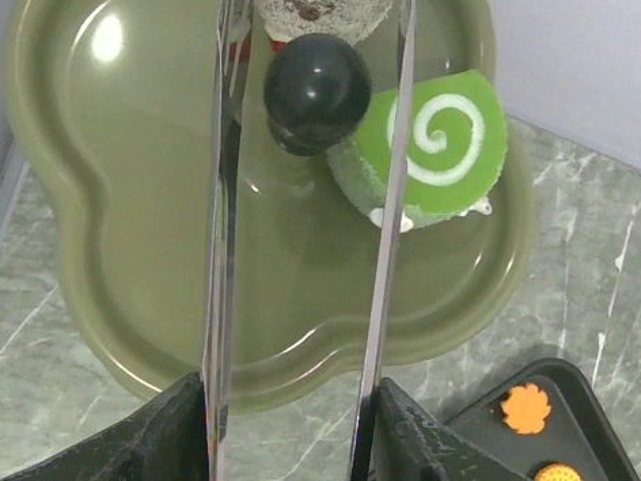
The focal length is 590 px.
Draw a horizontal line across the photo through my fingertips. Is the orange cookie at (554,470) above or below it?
below
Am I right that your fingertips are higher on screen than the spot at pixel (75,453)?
yes
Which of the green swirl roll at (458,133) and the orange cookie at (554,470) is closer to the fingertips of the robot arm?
green swirl roll
